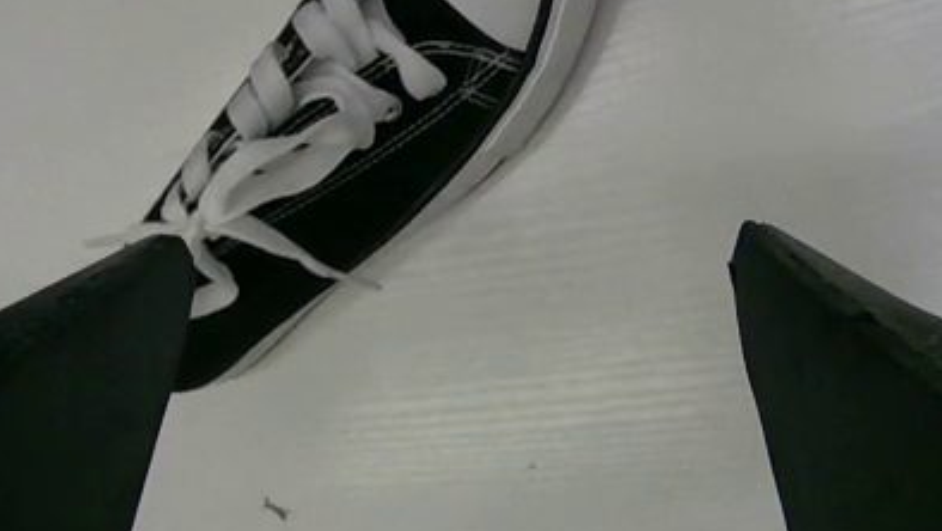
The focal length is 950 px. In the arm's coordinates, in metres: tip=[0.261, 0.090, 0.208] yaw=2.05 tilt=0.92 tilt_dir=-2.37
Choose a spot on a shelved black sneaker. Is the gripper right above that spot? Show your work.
Shelved black sneaker: at (421, 63)
Where the gripper would land: (675, 182)
Error right in the picture ~ -0.066 m
Error up in the picture ~ 0.040 m
Picture right, in the arm's axes = (cos(yaw), sin(yaw)) = (cos(2.05), sin(2.05)) = (-0.461, 0.887)
Picture up, in the arm's axes = (-sin(yaw), cos(yaw)) = (-0.887, -0.461)
Move = error right * picture right + error up * picture up = -0.066 * (-0.461, 0.887) + 0.040 * (-0.887, -0.461) = (-0.005, -0.077) m
New position = tip + move = (0.261, 0.090) + (-0.005, -0.077) = (0.256, 0.013) m
Length of the move = sqrt((-0.005)**2 + (-0.077)**2) = 0.077 m
Lined up (within 0.02 m)? 0.077 >= 0.02, so no
